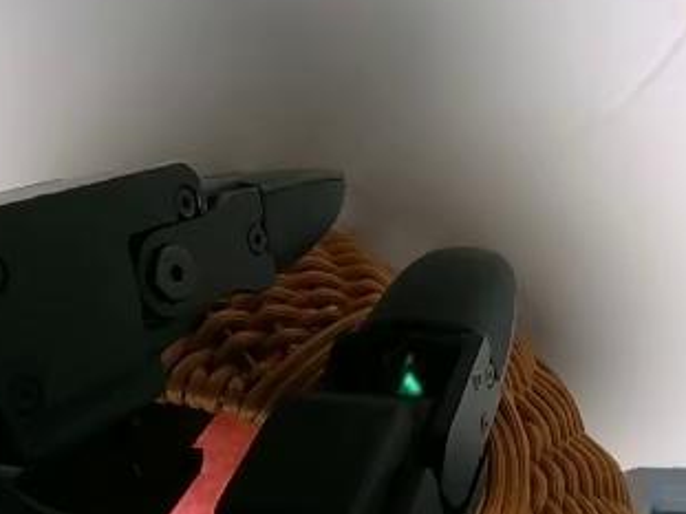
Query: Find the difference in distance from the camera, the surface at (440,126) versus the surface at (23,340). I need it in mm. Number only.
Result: 111
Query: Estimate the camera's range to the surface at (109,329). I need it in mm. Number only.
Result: 100
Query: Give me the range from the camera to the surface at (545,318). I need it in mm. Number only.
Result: 238
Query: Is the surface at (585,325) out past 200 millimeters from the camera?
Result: yes
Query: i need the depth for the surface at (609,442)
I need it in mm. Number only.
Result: 274
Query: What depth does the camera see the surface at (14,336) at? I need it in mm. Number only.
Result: 88
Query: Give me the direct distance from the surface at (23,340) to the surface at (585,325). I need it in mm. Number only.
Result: 180
